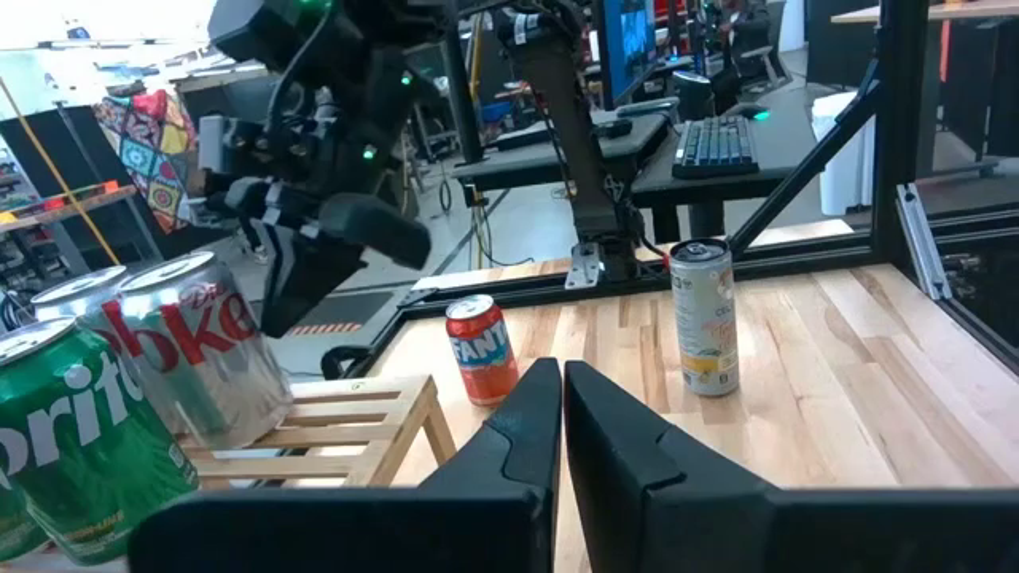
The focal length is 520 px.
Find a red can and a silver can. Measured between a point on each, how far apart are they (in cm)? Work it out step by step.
Red can: pixel (475, 325), depth ≈ 55.3 cm
Silver can: pixel (698, 257), depth ≈ 48.1 cm
Offset in the image plane ≈ 22.4 cm
Depth offset = 55.3 − 48.1 = 7.2 cm
Distance = √(offset in the image plane² + depth offset²) = √(22.4² + 7.2²) = 23.5 cm
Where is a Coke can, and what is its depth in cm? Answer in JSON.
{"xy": [75, 300], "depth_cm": 32.3}
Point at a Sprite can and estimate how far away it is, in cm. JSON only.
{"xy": [97, 467], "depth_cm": 24.7}
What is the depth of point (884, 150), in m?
0.62
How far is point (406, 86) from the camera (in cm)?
35.1
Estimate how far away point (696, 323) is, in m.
0.50
